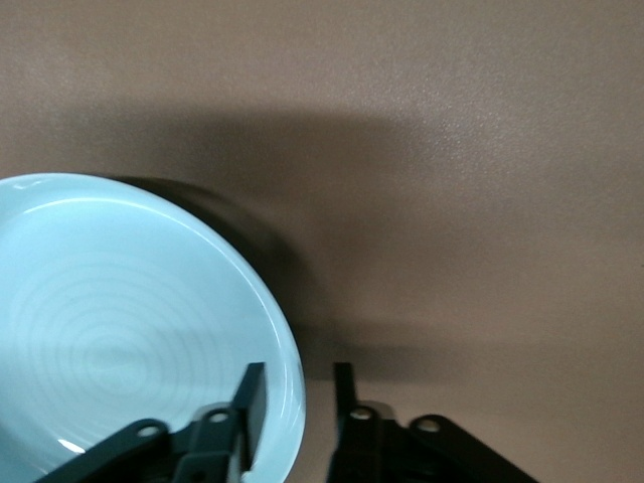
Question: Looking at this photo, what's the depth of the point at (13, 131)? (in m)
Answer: Its depth is about 0.160 metres.

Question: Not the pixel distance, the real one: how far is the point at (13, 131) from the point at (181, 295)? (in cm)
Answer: ~9.7 centimetres

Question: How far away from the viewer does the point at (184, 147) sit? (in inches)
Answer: The camera is 6.2 inches from the point at (184, 147).

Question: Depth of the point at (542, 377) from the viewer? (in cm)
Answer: The point at (542, 377) sits about 16.9 centimetres away.

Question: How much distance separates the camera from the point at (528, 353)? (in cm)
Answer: About 16.7 centimetres from the camera.

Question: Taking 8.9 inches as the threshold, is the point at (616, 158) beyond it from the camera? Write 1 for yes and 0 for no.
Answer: 0

